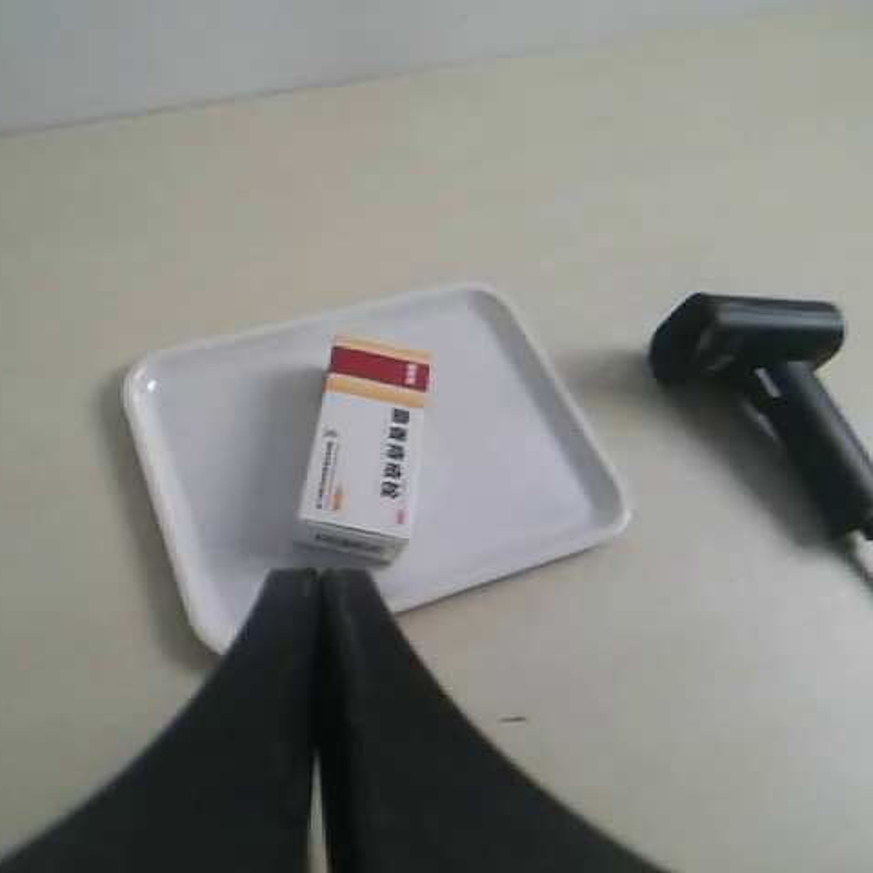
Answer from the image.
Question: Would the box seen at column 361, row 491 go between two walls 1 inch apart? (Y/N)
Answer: N

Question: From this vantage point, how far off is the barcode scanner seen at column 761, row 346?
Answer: 21.2 inches.

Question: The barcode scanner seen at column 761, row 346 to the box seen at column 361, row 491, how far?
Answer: I get 10.4 inches.

